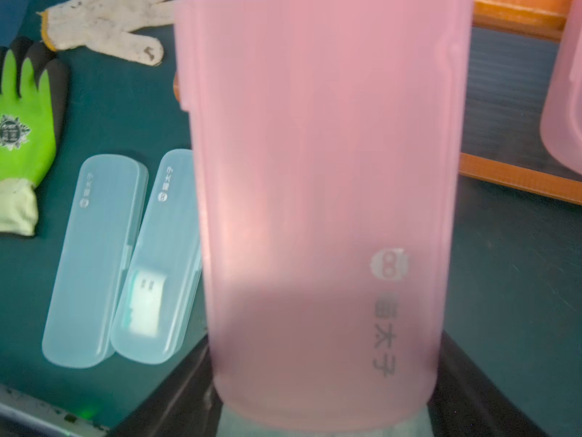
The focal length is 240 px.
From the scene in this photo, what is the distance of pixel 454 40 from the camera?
0.062 m

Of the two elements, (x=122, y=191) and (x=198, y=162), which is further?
(x=122, y=191)

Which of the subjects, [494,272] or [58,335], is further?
[58,335]

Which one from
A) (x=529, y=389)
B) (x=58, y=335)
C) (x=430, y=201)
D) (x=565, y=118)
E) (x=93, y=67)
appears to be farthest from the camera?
(x=93, y=67)

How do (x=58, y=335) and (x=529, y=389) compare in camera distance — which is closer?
(x=529, y=389)

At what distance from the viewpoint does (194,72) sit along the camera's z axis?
0.226 ft

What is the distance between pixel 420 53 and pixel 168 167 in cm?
29.6

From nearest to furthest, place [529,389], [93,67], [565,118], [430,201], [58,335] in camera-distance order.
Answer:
[430,201], [565,118], [529,389], [58,335], [93,67]

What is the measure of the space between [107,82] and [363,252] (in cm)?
42.1

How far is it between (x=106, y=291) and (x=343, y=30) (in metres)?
0.357

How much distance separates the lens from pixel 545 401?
230 millimetres

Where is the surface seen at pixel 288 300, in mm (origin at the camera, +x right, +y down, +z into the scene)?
(0, 23, 75)

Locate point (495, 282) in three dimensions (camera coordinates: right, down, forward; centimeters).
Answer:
(22.3, 6.4, 24.8)

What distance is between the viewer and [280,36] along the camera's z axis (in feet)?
0.208

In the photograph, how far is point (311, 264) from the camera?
7.3cm

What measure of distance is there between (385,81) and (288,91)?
26 mm

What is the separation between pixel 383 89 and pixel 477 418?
82 millimetres

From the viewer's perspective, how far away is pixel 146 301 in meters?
0.298

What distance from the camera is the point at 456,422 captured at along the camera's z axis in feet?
0.222

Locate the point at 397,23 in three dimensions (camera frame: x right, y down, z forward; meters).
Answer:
(0.028, -0.048, 0.061)

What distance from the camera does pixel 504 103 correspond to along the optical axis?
0.257 m

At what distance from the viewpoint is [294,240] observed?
7.2cm
